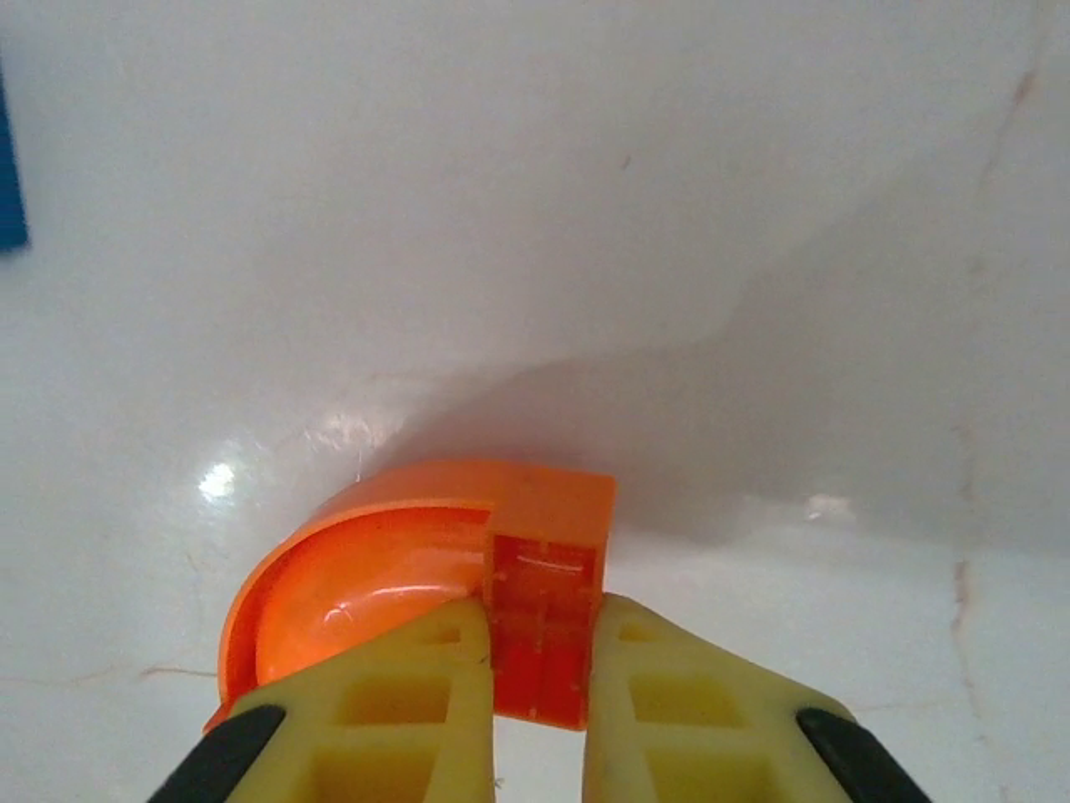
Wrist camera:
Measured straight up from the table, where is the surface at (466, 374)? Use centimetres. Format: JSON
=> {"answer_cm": 0.0}
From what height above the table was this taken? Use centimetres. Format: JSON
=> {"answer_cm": 10.3}
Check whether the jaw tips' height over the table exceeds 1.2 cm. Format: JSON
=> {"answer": true}
